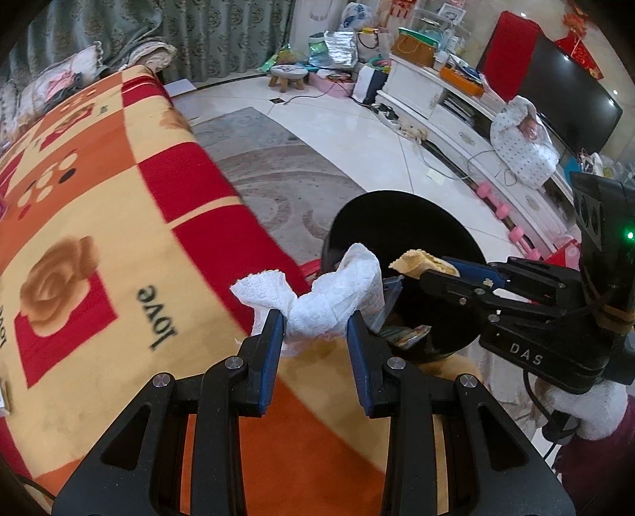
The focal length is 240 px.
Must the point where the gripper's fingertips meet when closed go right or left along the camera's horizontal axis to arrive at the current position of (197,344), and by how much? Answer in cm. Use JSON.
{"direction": "left", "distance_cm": 7.9}

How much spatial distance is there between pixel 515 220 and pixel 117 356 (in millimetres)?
1640

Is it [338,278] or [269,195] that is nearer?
[338,278]

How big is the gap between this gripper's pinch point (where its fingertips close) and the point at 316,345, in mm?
40

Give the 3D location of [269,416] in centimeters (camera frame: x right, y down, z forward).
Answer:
(-2.8, 10.0, 13.0)

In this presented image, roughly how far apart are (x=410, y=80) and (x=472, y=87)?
424mm

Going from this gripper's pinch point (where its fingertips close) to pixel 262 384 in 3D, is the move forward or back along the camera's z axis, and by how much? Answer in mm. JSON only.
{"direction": "back", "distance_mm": 60}

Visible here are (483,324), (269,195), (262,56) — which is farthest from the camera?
(262,56)

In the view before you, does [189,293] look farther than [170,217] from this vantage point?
No

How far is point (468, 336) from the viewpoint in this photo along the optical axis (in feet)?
0.633

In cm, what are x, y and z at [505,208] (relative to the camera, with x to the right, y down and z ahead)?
(108.8, -28.9, 106.4)

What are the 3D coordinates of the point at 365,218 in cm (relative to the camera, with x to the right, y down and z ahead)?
(6.0, -4.8, 28.0)

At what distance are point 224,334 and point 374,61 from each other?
6.413 ft

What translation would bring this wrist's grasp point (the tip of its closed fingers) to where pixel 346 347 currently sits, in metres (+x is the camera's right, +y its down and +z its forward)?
(0.023, 0.027, 0.035)

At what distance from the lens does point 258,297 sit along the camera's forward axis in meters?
0.112

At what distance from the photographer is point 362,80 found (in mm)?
1378

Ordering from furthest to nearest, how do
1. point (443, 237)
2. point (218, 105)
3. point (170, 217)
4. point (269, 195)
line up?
point (218, 105) → point (269, 195) → point (443, 237) → point (170, 217)

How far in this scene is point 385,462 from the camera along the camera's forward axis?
0.121 m

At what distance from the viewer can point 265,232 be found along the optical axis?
0.211 meters

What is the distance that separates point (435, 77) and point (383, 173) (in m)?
0.742

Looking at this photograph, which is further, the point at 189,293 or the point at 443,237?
the point at 443,237

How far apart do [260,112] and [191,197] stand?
1279mm

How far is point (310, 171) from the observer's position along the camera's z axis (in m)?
0.977

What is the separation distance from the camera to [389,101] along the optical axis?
4.384 ft

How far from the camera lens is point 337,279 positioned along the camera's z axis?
0.368ft

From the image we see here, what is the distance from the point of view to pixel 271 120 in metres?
1.166

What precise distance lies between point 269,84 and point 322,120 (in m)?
0.647
